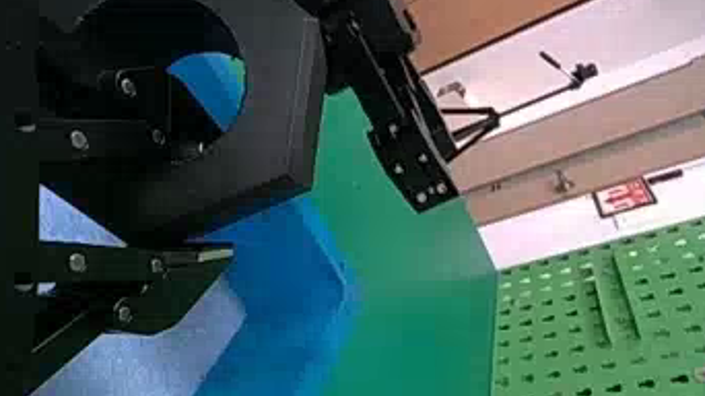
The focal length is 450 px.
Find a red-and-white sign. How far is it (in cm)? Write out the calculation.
Pixel: (623, 196)
Edge pixels: (599, 206), (648, 190)
Size in the image = sqrt((648 - 599)^2 + (206 - 190)^2) = 52 px
Physical size ≈ 15.3 cm
Distance = focal length * physical size / size in the image = 450 * 15.3 / 52 = 132.4 cm
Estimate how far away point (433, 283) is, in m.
0.783
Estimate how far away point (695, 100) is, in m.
1.760
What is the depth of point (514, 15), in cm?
226.6
